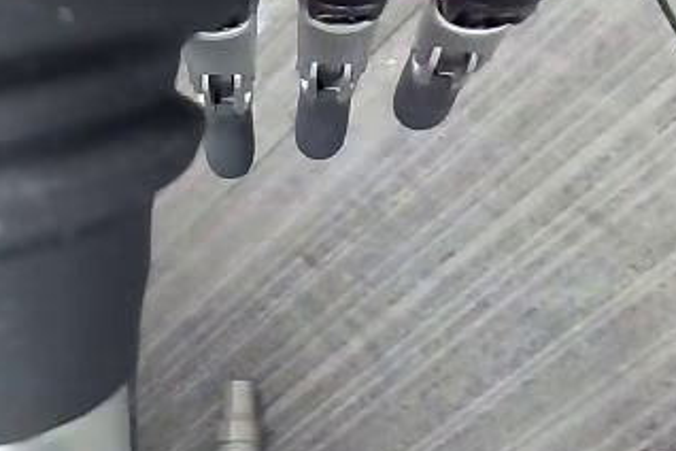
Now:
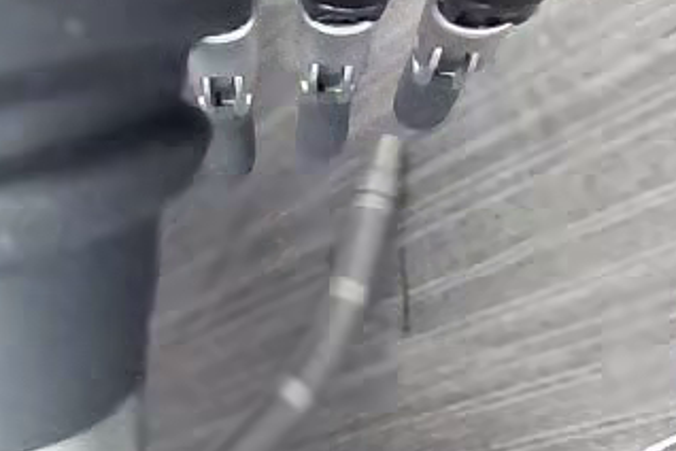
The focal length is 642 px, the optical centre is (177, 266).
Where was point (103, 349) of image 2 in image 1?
on the gripper
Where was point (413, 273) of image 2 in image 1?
out of view
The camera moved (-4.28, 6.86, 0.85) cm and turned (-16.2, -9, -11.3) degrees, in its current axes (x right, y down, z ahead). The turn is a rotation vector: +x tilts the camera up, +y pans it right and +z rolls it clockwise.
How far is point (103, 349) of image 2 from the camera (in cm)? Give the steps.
Same point in image 1: it moves with the camera, so can't triangulate
Depth ~ 5.6 cm
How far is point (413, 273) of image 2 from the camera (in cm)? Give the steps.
Same point in image 1: out of view, so can't triangulate
Depth ~ 52.8 cm
